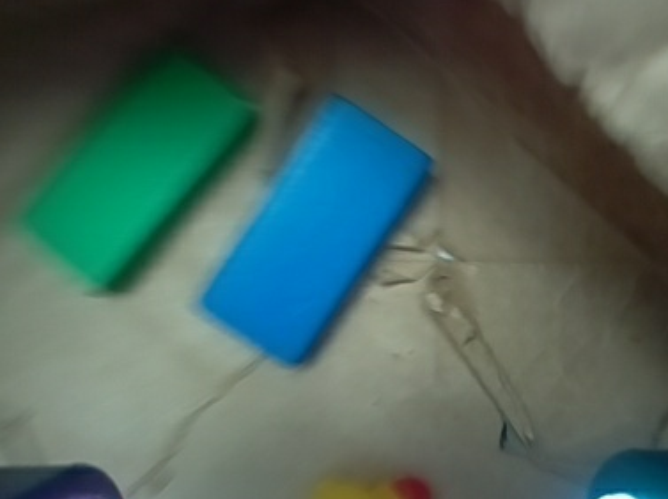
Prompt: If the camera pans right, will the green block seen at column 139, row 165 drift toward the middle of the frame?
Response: no

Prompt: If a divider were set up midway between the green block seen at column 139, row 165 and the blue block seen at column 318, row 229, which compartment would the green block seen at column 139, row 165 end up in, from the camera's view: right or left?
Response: left

